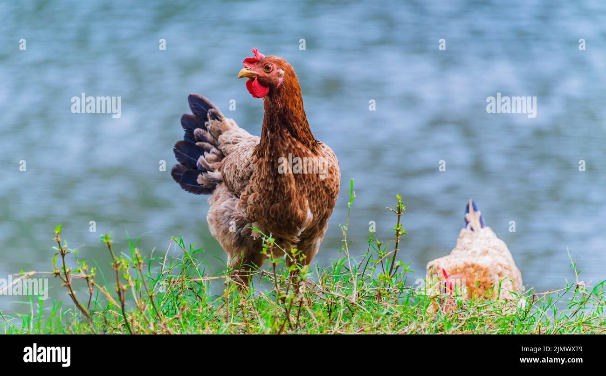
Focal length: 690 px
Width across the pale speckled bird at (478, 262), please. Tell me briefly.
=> The pale speckled bird at (478, 262): about 0.5 ft.
